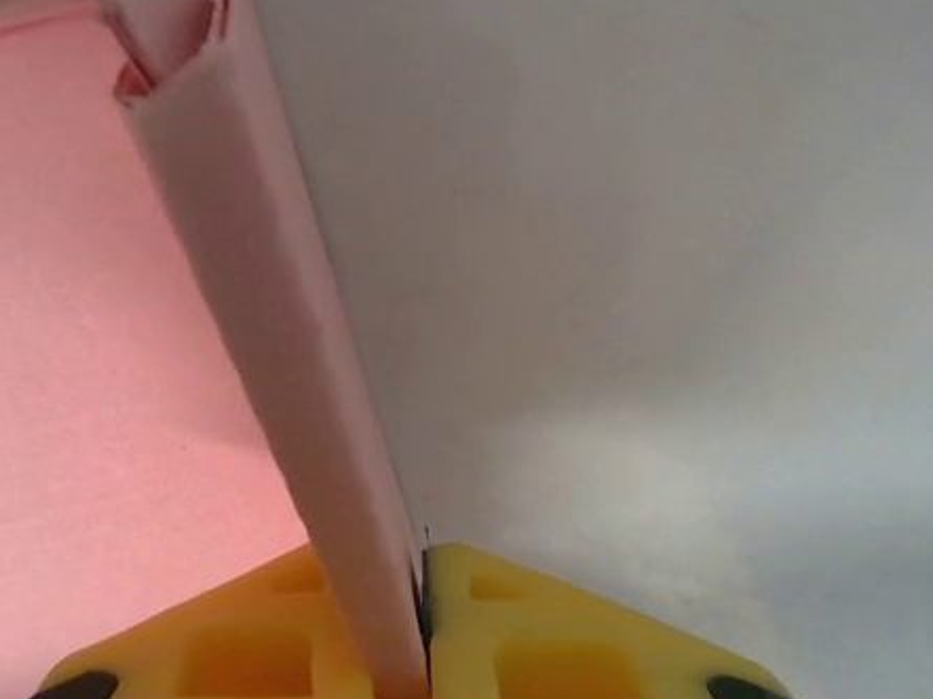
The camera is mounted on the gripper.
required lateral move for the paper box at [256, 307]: left
